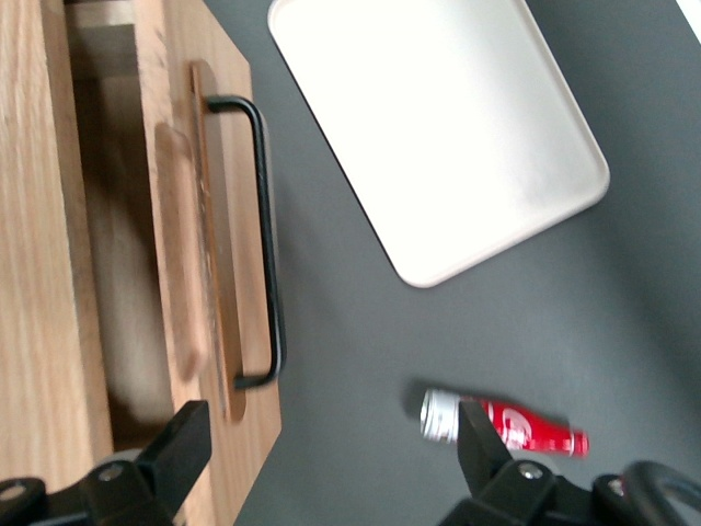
Is pixel column 489, row 139 in front of pixel column 205, row 48, as seen from the camera?
(A) Yes
(B) No
-> (B) No
Any idea how far pixel column 26, row 236 is from pixel column 151, row 449?
(A) 23.9 in
(B) 12.9 in
(C) 6.9 in
-> (C) 6.9 in
Between pixel column 348, row 484 and pixel column 489, row 139, how far is it?
(A) 18.3 in
(B) 62.1 in
(C) 114.3 in
(D) 33.7 in
-> (A) 18.3 in
From the camera, how far is pixel column 348, row 484?
(A) 21.2 in
(B) 11.0 in
-> (A) 21.2 in
How far would I have to move to get from pixel column 461, row 504 to pixel column 205, row 48 in a straight line?
(A) 10.8 in
(B) 20.3 in
(C) 38.1 in
(D) 5.8 in
-> (A) 10.8 in
What's the camera depth reading for pixel column 461, row 504?
(A) 0.9 in
(B) 5.7 in
(C) 3.1 in
(D) 1.7 in
-> (C) 3.1 in
Depth reading at pixel column 151, row 449?
(A) 0.9 in
(B) 9.4 in
(C) 2.0 in
(D) 4.3 in
-> (D) 4.3 in
distance camera pixel column 26, row 236
(A) 19.5 in
(B) 13.0 in
(C) 5.8 in
(D) 8.7 in
-> (D) 8.7 in
